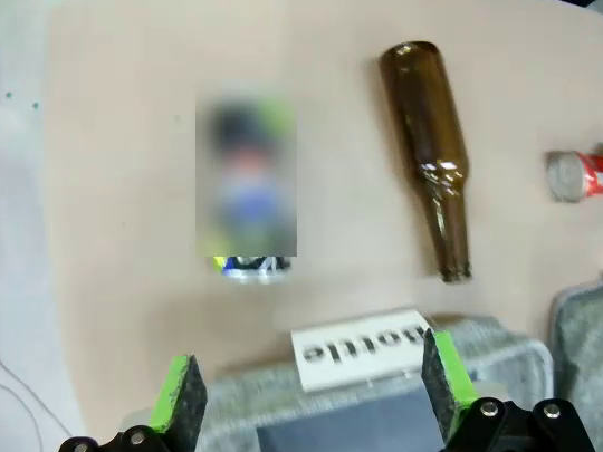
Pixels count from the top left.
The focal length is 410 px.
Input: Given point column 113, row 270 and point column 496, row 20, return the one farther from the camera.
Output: Point column 496, row 20.
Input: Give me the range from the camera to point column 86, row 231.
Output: 12.0 inches.
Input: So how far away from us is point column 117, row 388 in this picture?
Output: 12.0 inches.
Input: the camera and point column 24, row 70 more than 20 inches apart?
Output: Yes.
